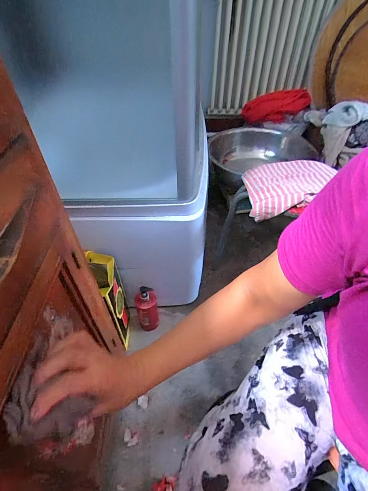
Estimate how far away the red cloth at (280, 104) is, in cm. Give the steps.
Endpoints: (241, 116), (310, 97)
Physical size ~ 38.4 cm
Apparent size = sqrt((310 - 241)**2 + (116 - 97)**2) = 72 px
Focal length ~ 270 px
Depth = focal length * physical size / apparent size = 270 * 38.4 / 72 = 144.0 cm
